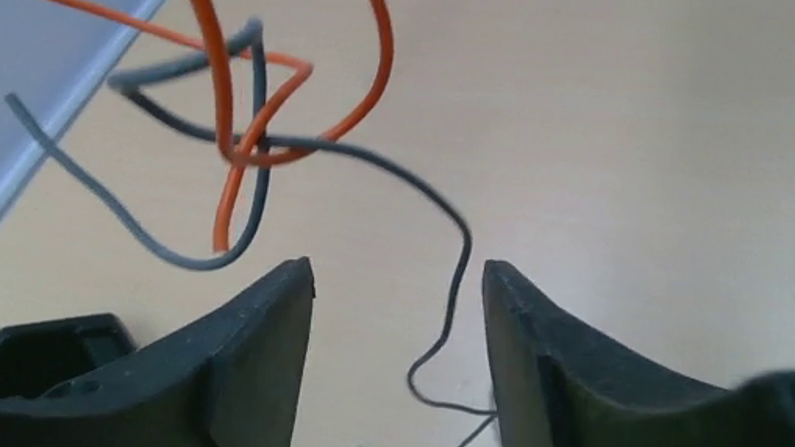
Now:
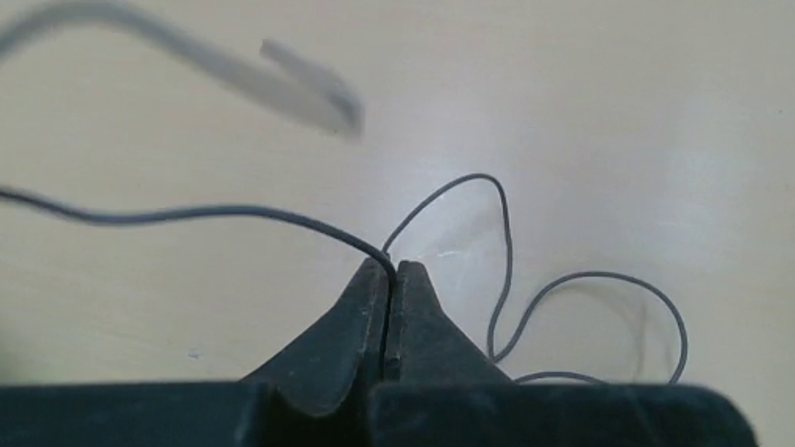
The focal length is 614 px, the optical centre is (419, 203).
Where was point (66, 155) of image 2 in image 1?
hidden
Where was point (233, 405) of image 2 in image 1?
on the gripper
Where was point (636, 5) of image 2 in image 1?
[665, 216]
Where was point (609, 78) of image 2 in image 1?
[646, 268]
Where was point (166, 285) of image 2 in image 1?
[345, 402]
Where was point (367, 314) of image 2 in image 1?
on the gripper
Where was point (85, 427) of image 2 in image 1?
on the gripper
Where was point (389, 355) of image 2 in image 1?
on the gripper
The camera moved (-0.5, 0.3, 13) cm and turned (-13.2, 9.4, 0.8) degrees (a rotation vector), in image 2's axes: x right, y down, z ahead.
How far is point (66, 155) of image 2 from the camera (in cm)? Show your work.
Same point in image 1: hidden, so can't triangulate
Depth ≈ 25.6 cm
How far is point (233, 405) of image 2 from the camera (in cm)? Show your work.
Same point in image 1: it moves with the camera, so can't triangulate
Depth ≈ 3.4 cm
